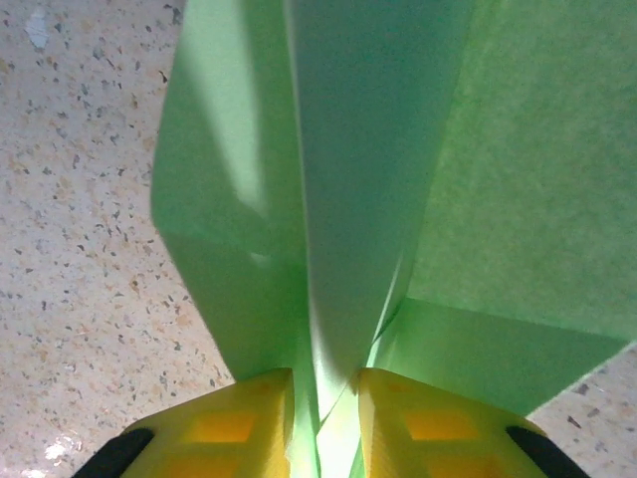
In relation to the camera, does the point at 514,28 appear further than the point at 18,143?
No

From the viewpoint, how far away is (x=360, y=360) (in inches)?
4.20

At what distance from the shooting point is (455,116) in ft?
0.284

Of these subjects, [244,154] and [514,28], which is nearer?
[514,28]

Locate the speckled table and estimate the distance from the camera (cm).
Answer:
(80, 248), 13.2 cm

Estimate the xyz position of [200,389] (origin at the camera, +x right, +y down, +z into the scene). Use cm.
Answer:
(-4.2, 5.1, 13.6)

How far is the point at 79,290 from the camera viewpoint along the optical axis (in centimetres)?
13.9

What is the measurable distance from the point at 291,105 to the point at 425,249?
0.048 metres

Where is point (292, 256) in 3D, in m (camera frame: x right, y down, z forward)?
(-0.008, 0.004, 0.108)

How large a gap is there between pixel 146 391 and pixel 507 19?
0.521 feet

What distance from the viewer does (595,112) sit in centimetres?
7.8

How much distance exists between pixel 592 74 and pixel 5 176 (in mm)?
172

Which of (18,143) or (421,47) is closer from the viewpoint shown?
(421,47)

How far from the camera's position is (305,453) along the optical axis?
109 mm

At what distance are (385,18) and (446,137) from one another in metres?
0.029

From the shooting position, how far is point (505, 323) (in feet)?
0.314

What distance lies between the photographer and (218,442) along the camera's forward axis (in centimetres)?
6.0

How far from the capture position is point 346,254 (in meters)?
0.101
